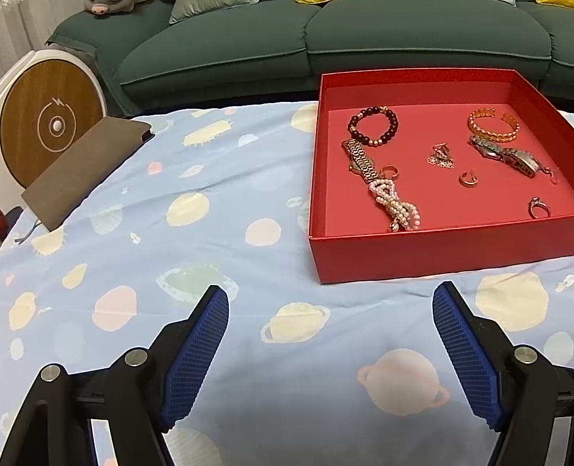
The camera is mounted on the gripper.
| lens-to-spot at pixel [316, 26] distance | 766mm |
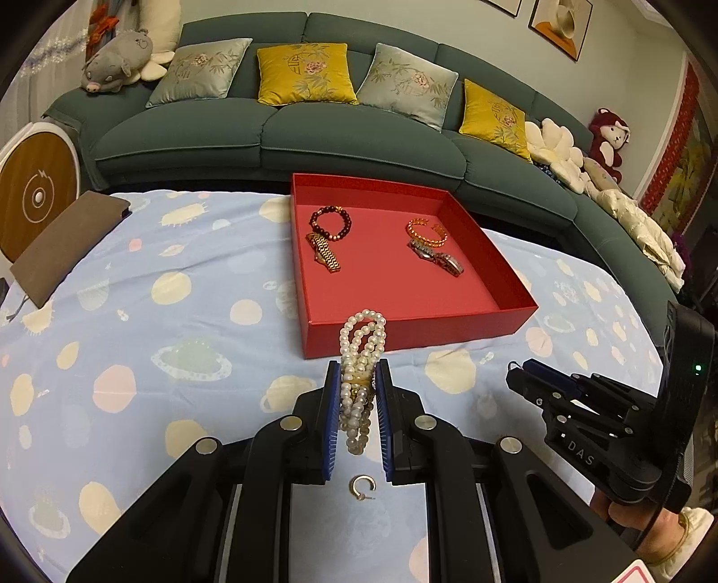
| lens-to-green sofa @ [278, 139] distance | 718mm |
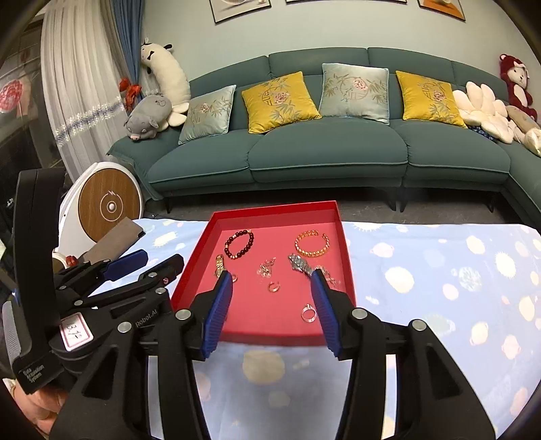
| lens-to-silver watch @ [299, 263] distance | 315mm |
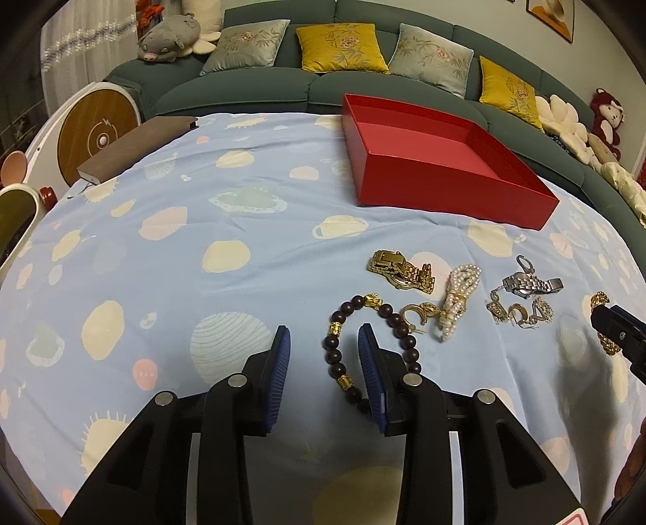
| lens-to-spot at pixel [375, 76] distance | 800mm |
